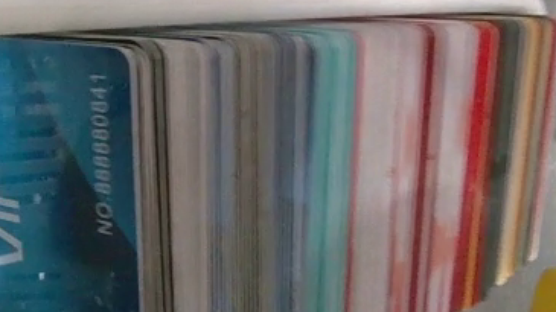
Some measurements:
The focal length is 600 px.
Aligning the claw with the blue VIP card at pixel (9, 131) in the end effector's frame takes 3.8 centimeters to the left and 2.1 centimeters up.
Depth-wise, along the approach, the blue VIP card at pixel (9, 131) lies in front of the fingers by 1.4 centimeters.
